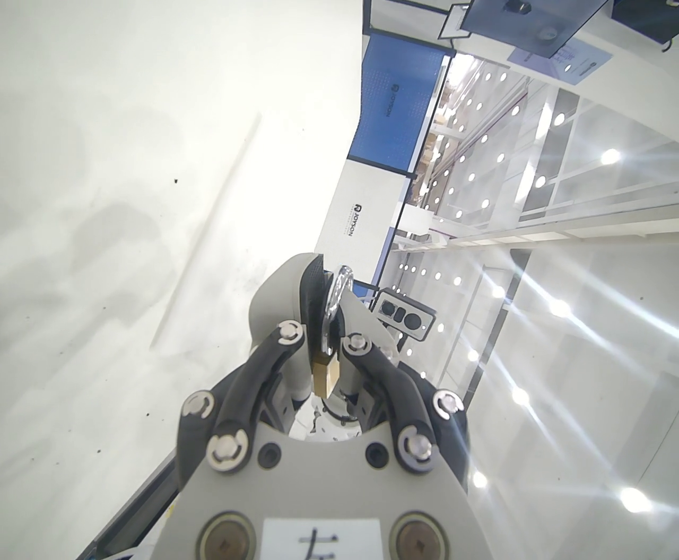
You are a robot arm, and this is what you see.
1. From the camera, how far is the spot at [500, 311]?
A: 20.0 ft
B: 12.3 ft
A: 20.0 ft
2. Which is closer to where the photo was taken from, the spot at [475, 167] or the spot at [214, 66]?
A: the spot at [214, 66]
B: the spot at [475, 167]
A: the spot at [214, 66]
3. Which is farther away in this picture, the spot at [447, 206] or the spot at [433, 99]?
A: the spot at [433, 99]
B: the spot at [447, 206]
B: the spot at [447, 206]
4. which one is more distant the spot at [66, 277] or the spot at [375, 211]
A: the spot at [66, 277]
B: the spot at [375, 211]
B: the spot at [375, 211]
